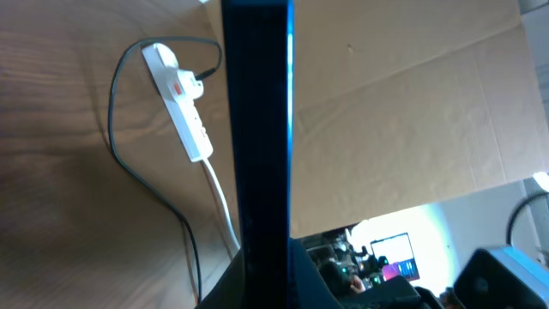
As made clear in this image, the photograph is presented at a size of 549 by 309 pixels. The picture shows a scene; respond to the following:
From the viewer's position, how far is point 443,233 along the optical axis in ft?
10.37

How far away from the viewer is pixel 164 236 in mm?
370

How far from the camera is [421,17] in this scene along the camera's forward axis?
30.09 inches

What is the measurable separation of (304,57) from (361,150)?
33.9 cm

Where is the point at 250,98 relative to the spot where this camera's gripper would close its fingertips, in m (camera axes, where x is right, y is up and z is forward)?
(-0.004, 0.043, -0.047)

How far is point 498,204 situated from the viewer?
3.13 meters

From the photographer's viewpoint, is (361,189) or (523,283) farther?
(361,189)

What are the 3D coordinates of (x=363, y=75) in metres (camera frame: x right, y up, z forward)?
(0.258, 0.236, 0.829)

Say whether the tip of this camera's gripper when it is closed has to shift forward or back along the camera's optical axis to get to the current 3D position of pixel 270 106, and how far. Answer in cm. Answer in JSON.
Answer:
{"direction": "back", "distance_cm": 4.6}

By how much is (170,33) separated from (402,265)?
305.4 centimetres

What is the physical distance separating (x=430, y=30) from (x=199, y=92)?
672 millimetres

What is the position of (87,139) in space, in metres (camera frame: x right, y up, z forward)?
(-0.207, 0.017, 0.304)

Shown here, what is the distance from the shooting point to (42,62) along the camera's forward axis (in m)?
0.28

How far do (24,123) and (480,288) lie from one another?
1.217 ft

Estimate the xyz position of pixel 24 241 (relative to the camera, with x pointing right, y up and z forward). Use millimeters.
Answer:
(-199, -68, 217)

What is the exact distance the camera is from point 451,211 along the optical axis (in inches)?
122.83

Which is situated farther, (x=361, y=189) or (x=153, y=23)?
(x=361, y=189)

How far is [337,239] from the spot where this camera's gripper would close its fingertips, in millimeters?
2740

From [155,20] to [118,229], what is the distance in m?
0.42

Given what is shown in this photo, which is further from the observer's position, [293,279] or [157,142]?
[157,142]

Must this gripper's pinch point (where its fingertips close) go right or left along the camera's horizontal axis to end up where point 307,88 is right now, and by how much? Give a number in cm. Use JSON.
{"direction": "right", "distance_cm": 9.7}

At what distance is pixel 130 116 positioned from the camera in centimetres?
38.3

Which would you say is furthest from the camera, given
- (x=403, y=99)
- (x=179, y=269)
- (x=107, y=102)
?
(x=403, y=99)

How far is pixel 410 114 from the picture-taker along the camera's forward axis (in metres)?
0.83

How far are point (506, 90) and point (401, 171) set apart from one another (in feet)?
1.16

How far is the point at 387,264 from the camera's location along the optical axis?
2.22m

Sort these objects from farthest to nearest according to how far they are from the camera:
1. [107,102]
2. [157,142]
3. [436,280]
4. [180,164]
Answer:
1. [436,280]
2. [180,164]
3. [157,142]
4. [107,102]
